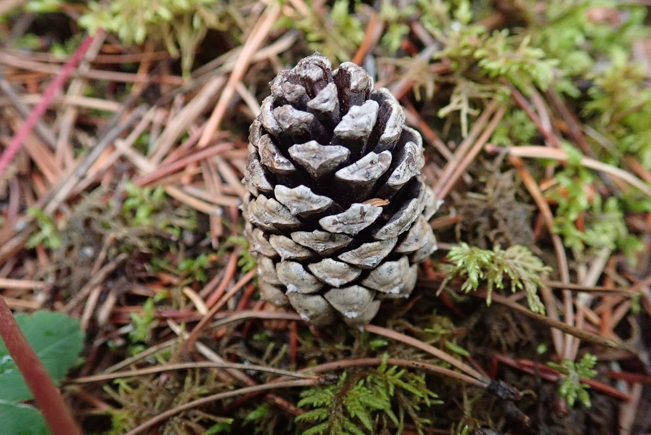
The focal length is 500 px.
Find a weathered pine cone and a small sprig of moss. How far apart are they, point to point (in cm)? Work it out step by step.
Weathered pine cone: pixel (336, 195), depth ≈ 8.1 cm
Small sprig of moss: pixel (497, 270), depth ≈ 9.3 cm
Difference in the image plane ≈ 3.3 cm
Depth difference = 9.3 - 8.1 = 1.2 cm
Distance = √(difference in the image plane² + depth difference²) = √(3.3² + 1.2²) = 3.5 cm
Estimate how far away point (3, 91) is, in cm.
13.0
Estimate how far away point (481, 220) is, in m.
0.106
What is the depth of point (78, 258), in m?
0.113
